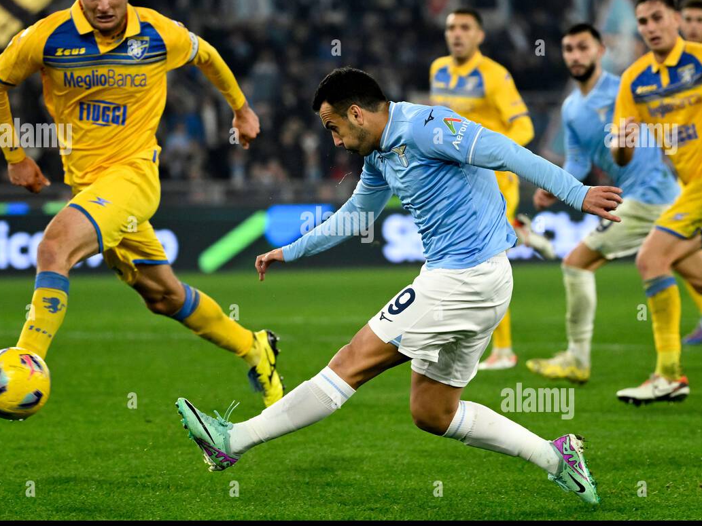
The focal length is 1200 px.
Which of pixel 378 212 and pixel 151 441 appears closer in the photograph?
pixel 378 212

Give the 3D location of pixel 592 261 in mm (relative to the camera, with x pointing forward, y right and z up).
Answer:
(8356, 1685, 10)

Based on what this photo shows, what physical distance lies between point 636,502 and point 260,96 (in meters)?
15.8

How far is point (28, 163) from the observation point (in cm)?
637

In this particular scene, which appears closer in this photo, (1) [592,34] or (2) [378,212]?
(2) [378,212]

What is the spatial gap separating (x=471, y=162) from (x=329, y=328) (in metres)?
6.67

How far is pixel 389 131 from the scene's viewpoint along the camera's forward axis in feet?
15.8

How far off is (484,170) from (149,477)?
6.83ft

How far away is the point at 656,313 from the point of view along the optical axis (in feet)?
25.2

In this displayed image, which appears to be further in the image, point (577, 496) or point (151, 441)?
point (151, 441)

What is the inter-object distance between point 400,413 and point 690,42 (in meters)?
3.01

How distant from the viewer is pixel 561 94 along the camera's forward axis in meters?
21.9

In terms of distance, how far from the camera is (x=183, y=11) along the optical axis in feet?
68.9

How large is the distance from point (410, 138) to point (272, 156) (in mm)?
14708

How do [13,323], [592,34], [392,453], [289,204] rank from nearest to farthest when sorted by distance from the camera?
[392,453], [592,34], [13,323], [289,204]

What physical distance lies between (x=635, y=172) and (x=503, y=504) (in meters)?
4.08

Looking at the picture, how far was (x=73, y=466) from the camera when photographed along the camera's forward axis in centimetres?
576

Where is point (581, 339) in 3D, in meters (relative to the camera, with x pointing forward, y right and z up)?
(8.20, 1.57, -0.52)

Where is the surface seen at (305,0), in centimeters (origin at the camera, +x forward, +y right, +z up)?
(2208, -84, 486)

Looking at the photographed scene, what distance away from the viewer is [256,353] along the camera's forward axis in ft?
23.0

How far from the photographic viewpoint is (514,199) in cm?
905

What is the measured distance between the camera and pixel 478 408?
5.09 meters
